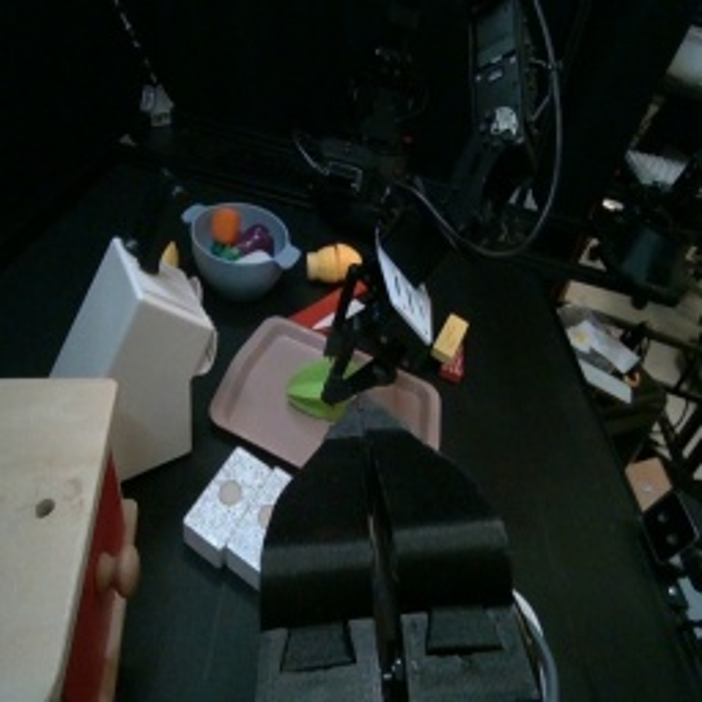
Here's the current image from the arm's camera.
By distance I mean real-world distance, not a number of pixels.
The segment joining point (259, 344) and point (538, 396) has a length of 34 cm.
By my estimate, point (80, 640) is 23 cm from the camera.
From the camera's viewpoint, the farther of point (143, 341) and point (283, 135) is point (283, 135).
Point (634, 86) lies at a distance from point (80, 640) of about 94 cm.
